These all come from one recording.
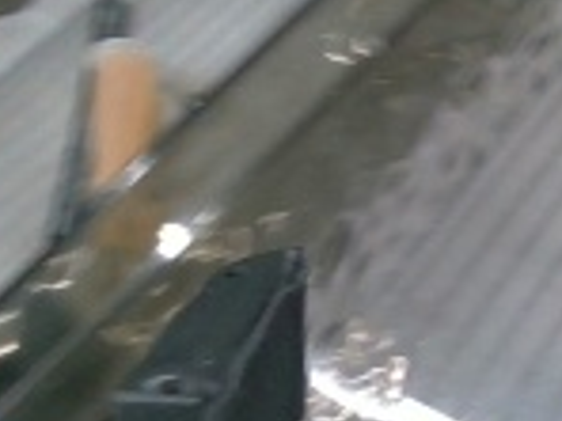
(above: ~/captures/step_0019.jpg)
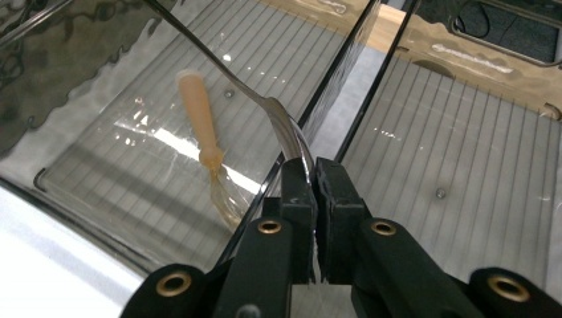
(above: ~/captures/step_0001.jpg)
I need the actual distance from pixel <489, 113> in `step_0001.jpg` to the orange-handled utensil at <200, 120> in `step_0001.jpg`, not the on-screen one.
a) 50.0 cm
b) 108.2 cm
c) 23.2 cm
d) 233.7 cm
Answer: c)
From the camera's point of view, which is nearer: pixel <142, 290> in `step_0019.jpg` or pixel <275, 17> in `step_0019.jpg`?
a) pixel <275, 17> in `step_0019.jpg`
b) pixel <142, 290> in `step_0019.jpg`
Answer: b)
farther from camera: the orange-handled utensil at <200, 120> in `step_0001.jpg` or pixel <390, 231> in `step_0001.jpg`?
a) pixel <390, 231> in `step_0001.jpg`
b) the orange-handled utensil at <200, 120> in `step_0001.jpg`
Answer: b)
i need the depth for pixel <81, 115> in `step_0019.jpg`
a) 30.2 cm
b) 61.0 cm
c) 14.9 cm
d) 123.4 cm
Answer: a)
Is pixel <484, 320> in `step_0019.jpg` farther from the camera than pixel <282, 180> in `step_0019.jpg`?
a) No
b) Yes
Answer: b)
